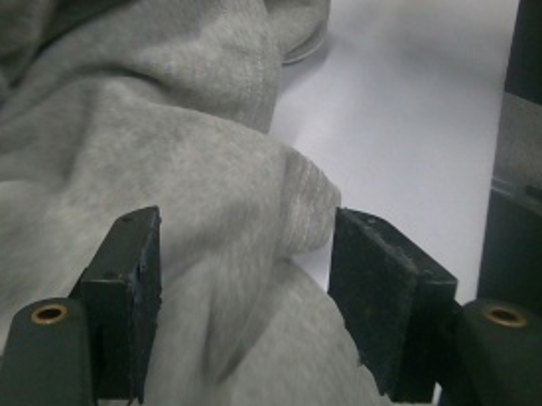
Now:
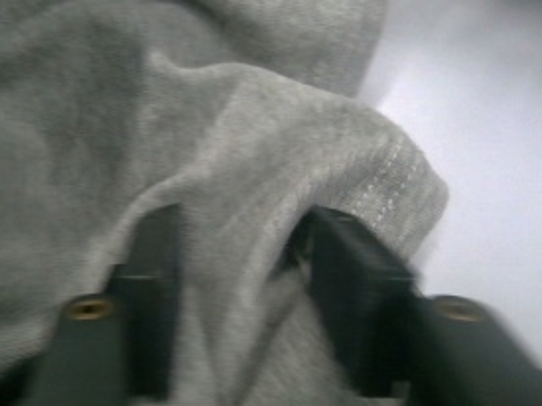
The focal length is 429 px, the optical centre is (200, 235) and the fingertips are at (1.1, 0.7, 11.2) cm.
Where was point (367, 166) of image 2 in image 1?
[293, 187]
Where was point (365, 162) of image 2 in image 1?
[291, 184]
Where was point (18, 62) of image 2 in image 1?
[37, 123]
